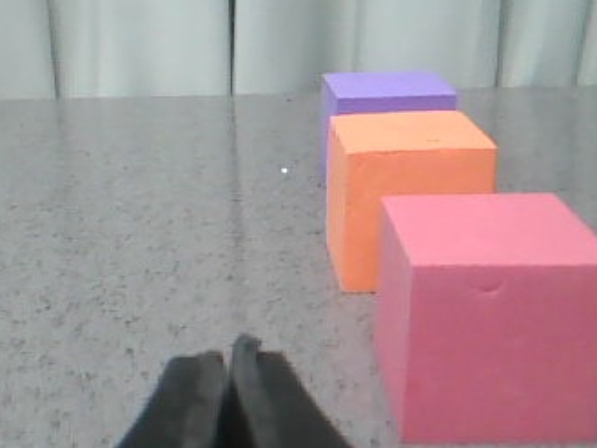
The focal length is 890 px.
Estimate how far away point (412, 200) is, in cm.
30.3
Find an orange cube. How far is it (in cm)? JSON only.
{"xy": [407, 151], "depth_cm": 35.3}
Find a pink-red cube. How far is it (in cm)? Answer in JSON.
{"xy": [499, 283], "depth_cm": 25.4}
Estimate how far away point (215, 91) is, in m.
0.725
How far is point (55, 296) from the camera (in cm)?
37.9
